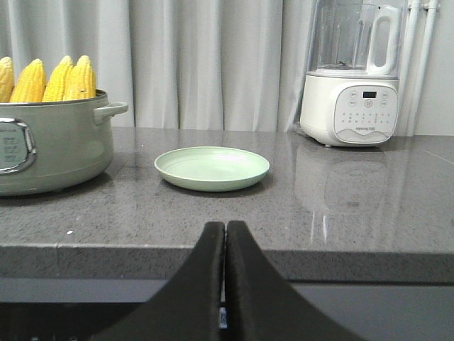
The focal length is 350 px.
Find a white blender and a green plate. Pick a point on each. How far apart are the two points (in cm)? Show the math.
White blender: at (349, 109), depth ≈ 78.9 cm
Green plate: at (199, 168), depth ≈ 63.4 cm
Gap across the image ≈ 34.6 cm
Depth gap = 78.9 − 63.4 = 15.5 cm
Total distance = √(gap across the image² + depth gap²) = √(34.6² + 15.5²) = 37.9 cm
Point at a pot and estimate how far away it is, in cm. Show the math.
Location: (57, 143)
Opposite edges: (57, 102), (68, 186)
Apparent span = √((68 − 57)² + (186 − 102)²) = 85 px
True span ≈ 12.1 cm
Depth = focal length × true span ÷ apparent span = 350 × 12.1 ÷ 85 = 49.8 cm
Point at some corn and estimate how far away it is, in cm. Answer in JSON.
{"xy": [29, 90], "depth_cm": 59.4}
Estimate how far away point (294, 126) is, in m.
0.998
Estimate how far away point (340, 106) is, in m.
0.787
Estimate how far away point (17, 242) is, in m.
0.394
